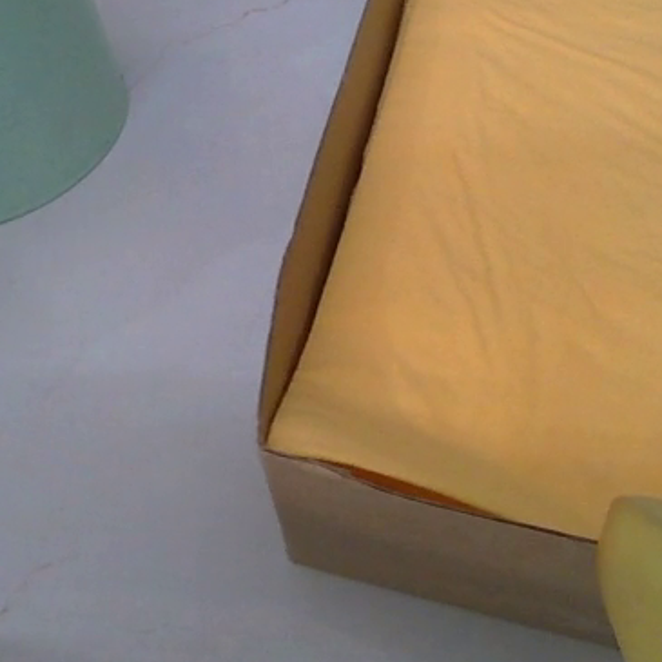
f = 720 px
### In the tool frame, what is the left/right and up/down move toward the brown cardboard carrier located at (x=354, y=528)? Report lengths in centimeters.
Right 1.9 cm / down 2.4 cm

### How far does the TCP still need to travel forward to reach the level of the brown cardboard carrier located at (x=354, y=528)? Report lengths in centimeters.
2.3 cm

